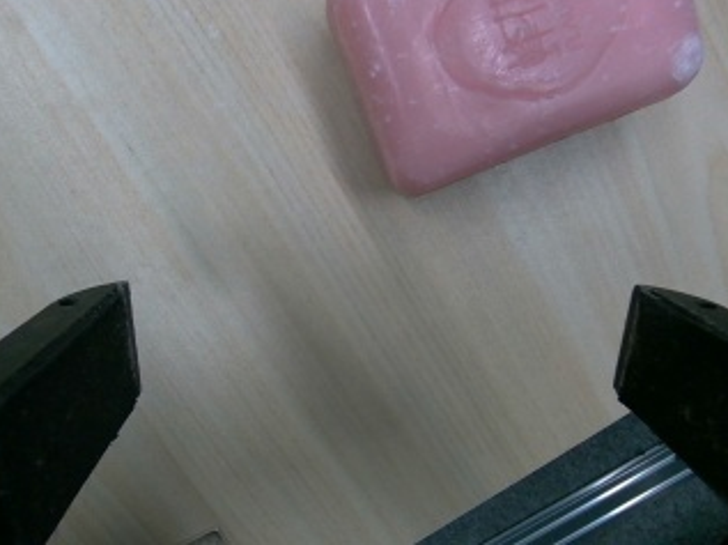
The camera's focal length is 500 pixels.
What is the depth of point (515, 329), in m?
0.150
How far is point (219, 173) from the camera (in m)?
0.137
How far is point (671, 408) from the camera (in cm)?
8.0
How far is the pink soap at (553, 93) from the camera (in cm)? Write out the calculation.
Real span ≈ 7.3 cm
Edges: (359, 93), (674, 93)
Apparent span = 674 − 359 = 315 px
Distance from the camera = focal length × real span ÷ apparent span = 500 × 7.3 ÷ 315 = 11.6 cm
